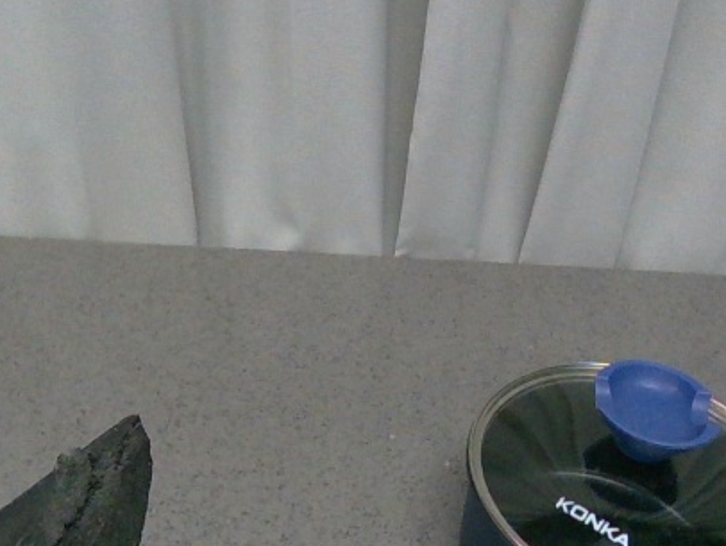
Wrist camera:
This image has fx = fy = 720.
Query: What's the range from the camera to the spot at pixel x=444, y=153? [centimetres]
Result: Depth: 64.8 cm.
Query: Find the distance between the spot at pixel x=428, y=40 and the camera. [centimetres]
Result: Depth: 58.8 cm.
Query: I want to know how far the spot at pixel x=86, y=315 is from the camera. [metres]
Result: The spot at pixel x=86, y=315 sits about 0.606 m away.
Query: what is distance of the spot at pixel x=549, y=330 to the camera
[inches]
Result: 24.6 in from the camera.
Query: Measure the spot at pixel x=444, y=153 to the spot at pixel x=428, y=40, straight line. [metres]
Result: Somewhere around 0.102 m.
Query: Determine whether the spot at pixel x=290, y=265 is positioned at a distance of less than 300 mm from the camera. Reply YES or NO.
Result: NO
